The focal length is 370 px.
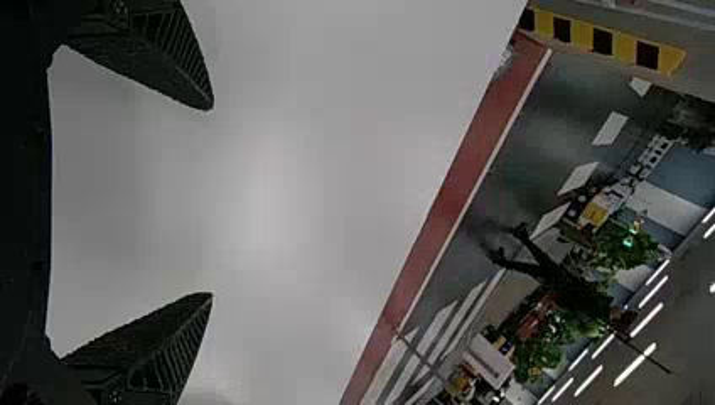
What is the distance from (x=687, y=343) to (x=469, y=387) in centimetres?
363.8

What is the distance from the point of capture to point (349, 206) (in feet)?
1.20

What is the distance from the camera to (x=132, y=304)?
246 millimetres

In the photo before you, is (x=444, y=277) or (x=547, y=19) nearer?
(x=547, y=19)

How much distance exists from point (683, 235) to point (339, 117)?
1315.3 centimetres

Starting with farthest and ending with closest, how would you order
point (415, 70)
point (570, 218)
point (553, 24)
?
point (570, 218)
point (553, 24)
point (415, 70)

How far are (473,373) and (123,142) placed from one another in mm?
8067

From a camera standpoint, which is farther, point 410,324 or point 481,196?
point 410,324

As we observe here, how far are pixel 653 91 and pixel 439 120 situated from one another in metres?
8.71

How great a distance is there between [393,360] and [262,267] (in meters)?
4.32

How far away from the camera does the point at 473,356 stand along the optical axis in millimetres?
6925

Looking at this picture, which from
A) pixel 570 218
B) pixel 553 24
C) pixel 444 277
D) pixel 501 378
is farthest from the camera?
pixel 570 218

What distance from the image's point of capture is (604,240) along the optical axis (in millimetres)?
7960

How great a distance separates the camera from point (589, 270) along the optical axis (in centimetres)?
855.7

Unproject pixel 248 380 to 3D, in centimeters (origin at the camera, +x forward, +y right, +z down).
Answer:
(41.8, -12.6, 20.7)

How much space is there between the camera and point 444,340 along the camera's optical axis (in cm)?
555.5

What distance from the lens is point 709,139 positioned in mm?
10860

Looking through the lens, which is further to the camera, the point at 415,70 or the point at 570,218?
the point at 570,218

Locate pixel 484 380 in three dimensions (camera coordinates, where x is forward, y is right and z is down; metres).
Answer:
(6.960, 2.438, 3.444)

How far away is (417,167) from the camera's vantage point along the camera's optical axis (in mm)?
418

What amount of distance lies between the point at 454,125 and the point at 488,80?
0.212 feet

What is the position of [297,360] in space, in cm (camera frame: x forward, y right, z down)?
(48.2, -8.0, 21.1)

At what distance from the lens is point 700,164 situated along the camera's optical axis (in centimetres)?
1082.3
